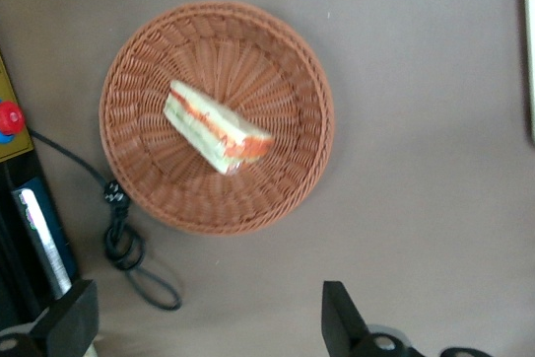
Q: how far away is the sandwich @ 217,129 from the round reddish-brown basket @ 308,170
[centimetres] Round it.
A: approx. 14cm
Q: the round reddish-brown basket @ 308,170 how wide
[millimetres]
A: approx. 294mm
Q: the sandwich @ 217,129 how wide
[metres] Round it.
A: approx. 0.06m
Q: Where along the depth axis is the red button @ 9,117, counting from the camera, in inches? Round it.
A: approx. 19in
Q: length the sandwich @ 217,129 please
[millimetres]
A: approx. 141mm
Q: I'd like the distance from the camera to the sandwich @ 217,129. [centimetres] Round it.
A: approx. 43cm
